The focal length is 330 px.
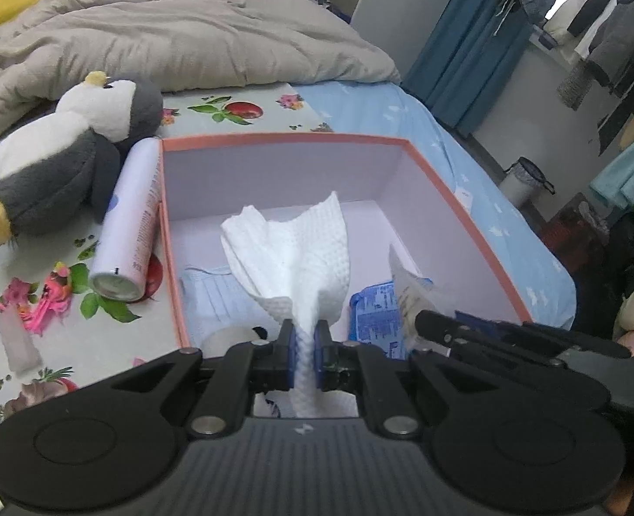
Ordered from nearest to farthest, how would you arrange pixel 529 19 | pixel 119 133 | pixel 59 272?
pixel 59 272
pixel 119 133
pixel 529 19

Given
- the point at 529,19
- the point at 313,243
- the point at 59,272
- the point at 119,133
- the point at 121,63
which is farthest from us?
the point at 529,19

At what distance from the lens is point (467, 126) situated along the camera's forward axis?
2042 millimetres

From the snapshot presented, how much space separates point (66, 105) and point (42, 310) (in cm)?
25.3

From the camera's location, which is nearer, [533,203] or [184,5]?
[184,5]

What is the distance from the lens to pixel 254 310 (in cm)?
33.4

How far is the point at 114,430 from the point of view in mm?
50

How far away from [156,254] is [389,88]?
0.769m

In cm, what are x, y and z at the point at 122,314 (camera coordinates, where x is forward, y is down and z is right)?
(29.0, 6.0, -20.0)

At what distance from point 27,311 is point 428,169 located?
19.83 inches

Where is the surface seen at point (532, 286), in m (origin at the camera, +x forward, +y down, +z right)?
(0.518, 0.056, 0.408)

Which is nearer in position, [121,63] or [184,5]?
[121,63]

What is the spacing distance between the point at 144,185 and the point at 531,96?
2.297 meters

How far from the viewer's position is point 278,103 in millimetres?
583

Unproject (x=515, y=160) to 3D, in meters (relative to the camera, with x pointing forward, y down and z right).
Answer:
(1.905, -0.669, 1.393)

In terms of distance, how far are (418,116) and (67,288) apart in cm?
81.7

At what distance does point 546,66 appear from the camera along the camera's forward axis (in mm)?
1419

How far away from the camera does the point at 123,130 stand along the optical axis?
0.330m

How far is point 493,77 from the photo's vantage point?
1702mm

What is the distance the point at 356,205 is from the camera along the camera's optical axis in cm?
47.7

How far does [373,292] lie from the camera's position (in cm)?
34.3

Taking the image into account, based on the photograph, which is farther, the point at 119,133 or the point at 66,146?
the point at 119,133

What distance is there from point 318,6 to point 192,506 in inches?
47.84
